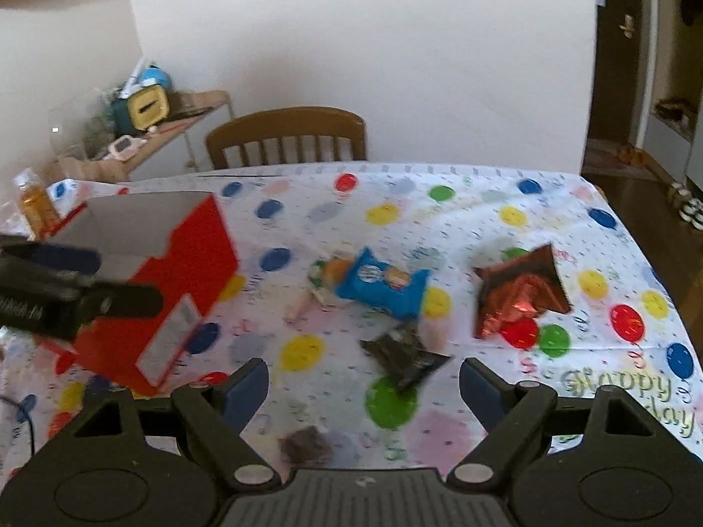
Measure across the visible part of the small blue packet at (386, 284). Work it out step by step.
Actual size: about 7.6 cm
Edges: (348, 270), (423, 298)
Apparent size = sqrt((423 - 348)^2 + (298 - 270)^2) = 80 px
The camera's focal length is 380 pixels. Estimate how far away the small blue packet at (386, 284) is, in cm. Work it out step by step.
Distance = focal length * actual size / apparent size = 380 * 7.6 / 80 = 36.1 cm
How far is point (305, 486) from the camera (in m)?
0.053
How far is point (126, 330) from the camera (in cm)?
27.0
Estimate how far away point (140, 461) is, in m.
0.053
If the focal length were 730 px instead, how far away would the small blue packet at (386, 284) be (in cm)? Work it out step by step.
Distance = focal length * actual size / apparent size = 730 * 7.6 / 80 = 69.3 cm
